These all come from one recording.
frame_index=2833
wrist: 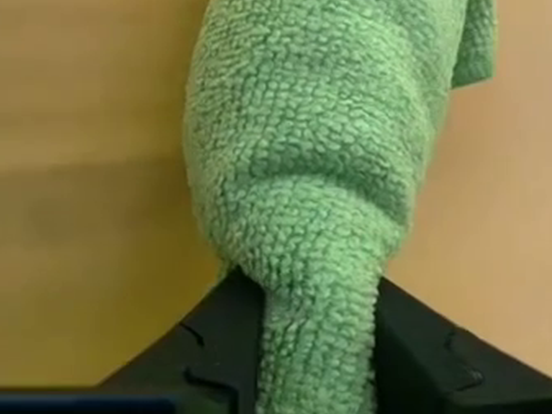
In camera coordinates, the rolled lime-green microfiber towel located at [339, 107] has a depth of 8.9cm.
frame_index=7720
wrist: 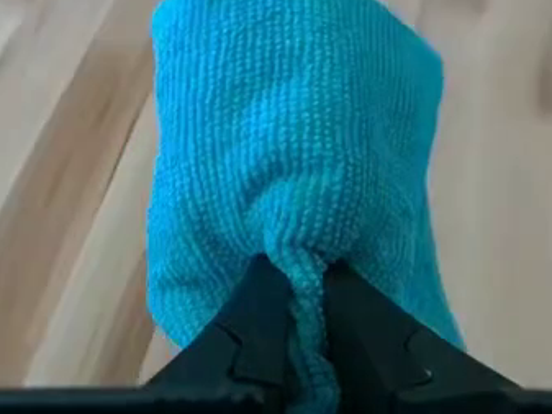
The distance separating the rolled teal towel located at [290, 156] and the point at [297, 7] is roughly 3.6cm.
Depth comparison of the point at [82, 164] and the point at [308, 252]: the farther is the point at [82, 164].
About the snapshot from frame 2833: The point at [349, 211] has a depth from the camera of 8.7cm.
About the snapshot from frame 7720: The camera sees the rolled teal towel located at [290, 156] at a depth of 10.4cm.
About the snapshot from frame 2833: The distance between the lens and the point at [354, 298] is 8.0cm.
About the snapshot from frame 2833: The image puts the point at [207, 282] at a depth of 12.6cm.
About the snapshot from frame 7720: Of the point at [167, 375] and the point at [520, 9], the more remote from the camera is the point at [520, 9].
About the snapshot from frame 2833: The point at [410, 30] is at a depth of 10.0cm.
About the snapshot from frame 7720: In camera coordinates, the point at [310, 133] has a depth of 10.6cm.
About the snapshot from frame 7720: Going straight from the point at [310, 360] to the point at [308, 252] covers 2.0cm.
